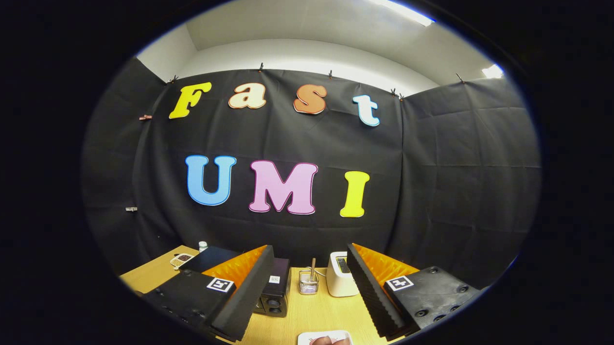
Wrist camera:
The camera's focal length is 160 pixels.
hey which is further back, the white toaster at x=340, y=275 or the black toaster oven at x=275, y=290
white toaster
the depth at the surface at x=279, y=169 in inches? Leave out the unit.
33.4
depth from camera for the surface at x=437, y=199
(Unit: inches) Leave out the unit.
26.3
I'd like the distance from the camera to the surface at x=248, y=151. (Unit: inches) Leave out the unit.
32.8
